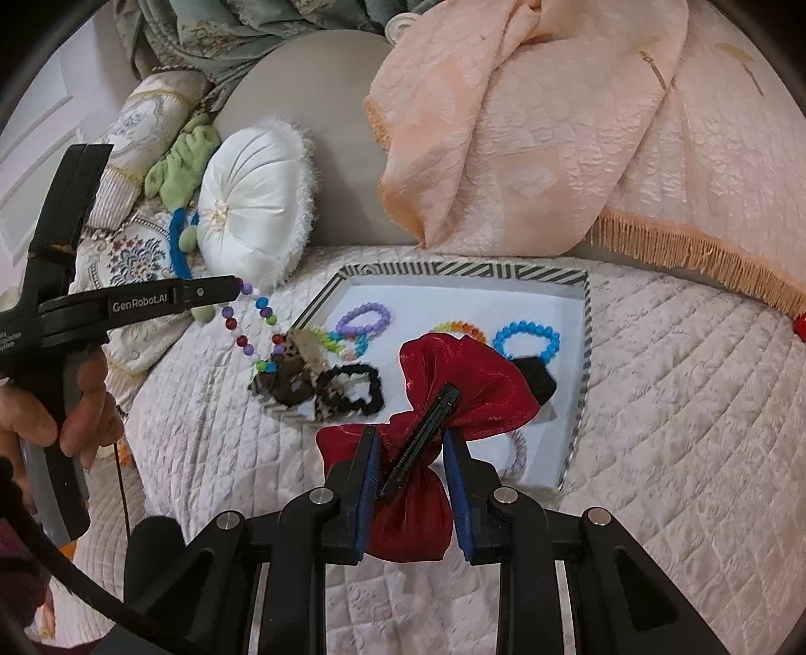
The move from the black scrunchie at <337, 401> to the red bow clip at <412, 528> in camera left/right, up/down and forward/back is 0.066 metres to the right, 0.028 metres down and 0.171 metres back.
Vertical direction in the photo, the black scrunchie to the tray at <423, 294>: up.
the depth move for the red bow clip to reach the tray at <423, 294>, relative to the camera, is farther
